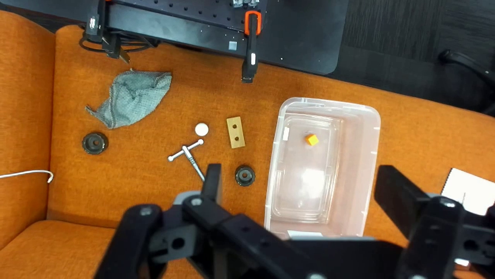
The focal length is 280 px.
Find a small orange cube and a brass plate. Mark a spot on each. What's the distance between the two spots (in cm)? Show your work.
Small orange cube: pixel (311, 140), depth ≈ 82.3 cm
Brass plate: pixel (236, 133), depth ≈ 81.2 cm
Offset in the image plane ≈ 21.9 cm
Depth offset = 82.3 − 81.2 = 1.1 cm
Distance = √(offset in the image plane² + depth offset²) = √(21.9² + 1.1²) = 21.9 cm
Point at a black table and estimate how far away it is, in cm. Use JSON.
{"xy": [217, 36], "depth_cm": 50.4}
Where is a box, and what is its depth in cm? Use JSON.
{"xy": [309, 176], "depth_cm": 87.0}
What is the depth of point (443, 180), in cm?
94.2
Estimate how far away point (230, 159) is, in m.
0.83
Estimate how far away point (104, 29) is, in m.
0.48
